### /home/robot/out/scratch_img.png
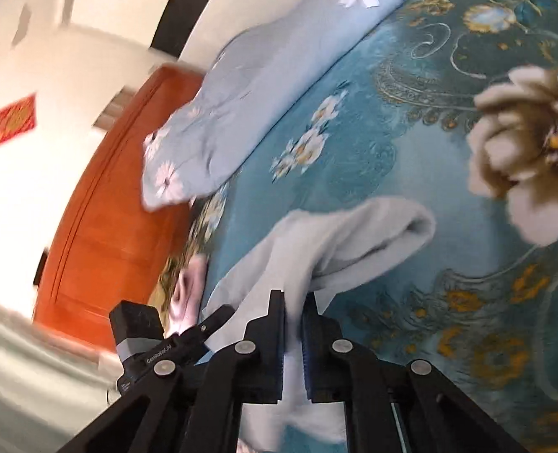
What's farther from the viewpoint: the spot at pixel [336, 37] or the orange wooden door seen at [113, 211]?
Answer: orange wooden door seen at [113, 211]
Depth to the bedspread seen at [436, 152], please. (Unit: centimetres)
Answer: 19.4
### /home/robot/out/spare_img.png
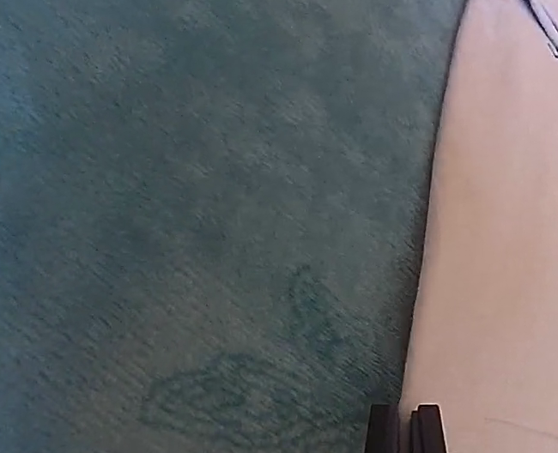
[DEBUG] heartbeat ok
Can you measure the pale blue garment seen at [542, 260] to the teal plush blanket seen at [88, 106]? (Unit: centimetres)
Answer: 18.9
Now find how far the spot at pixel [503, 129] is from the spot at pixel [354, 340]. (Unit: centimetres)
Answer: 14.5
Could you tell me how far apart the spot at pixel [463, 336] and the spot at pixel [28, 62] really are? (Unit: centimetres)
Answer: 15.0
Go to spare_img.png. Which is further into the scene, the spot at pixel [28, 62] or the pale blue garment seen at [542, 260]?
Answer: pale blue garment seen at [542, 260]
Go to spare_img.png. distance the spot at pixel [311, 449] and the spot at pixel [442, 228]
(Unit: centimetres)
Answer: 9.0
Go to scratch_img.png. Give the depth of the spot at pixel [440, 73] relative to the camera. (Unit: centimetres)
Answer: 20.8
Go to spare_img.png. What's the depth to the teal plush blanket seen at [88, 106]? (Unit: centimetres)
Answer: 11.8
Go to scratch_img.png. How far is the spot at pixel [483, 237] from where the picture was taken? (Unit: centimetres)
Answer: 13.5
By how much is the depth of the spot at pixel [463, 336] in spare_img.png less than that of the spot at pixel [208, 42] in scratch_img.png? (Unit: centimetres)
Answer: 133.5
